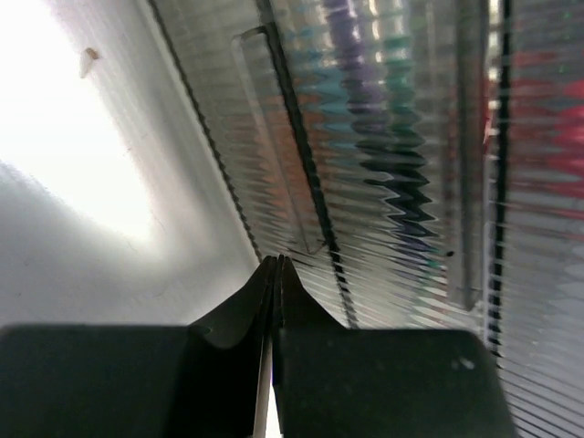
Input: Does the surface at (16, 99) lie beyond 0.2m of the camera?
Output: nope
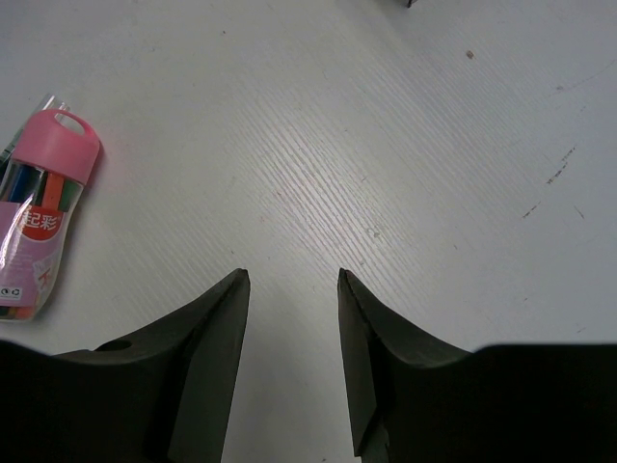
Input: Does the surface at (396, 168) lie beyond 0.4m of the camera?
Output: nope
